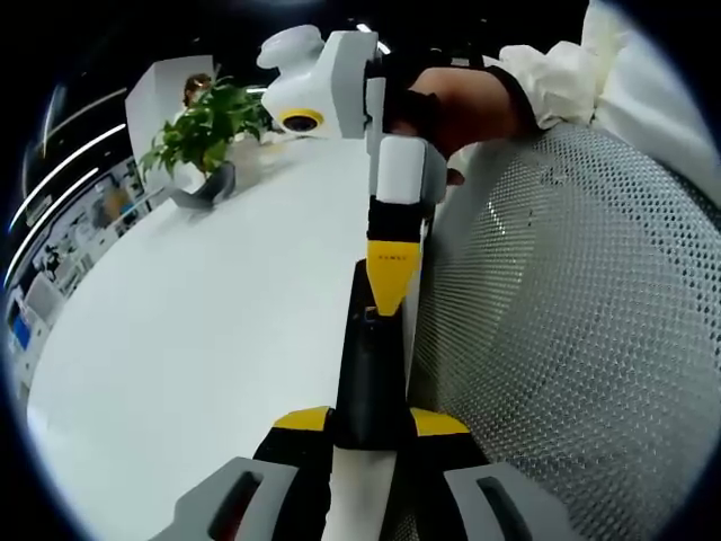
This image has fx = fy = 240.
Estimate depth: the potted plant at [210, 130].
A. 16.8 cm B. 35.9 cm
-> B.
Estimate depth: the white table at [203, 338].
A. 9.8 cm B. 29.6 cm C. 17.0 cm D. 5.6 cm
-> C.
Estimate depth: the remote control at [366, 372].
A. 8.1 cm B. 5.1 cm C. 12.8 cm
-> C.
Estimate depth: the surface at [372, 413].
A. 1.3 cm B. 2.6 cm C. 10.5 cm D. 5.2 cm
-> C.
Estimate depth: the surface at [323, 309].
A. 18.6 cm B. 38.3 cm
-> A.
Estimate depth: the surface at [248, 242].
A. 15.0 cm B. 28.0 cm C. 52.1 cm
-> B.
